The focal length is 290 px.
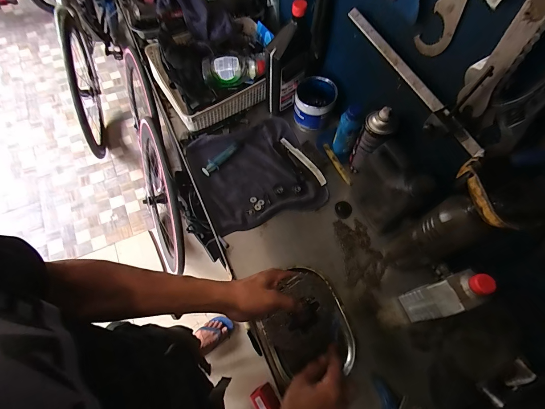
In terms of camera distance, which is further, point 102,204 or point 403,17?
point 102,204

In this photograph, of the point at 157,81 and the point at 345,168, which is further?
the point at 157,81

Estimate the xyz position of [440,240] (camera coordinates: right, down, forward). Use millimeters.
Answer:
(270, 58, 471)

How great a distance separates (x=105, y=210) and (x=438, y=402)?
1.599 metres

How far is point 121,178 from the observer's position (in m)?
1.662

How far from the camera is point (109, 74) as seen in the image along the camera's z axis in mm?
2020

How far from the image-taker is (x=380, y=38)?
0.542 m

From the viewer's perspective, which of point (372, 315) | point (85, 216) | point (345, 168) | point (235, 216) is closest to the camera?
point (372, 315)

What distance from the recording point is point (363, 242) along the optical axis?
0.637m

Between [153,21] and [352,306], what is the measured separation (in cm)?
88.3

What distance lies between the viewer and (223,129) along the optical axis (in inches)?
29.59

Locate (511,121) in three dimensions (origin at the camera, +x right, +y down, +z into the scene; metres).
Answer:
(0.310, -0.107, 0.380)

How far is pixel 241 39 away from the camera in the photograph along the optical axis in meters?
0.836

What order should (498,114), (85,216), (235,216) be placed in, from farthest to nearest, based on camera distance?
1. (85,216)
2. (235,216)
3. (498,114)

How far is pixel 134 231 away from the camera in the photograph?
5.087 ft

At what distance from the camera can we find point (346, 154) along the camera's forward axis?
0.699 m

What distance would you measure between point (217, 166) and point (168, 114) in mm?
227

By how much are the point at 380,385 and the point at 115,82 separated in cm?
226.5

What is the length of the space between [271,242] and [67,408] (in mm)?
442

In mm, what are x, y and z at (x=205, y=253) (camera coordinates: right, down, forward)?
(-326, 235, 1414)

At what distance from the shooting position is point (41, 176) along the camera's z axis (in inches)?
64.29

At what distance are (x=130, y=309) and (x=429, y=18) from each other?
0.623 metres
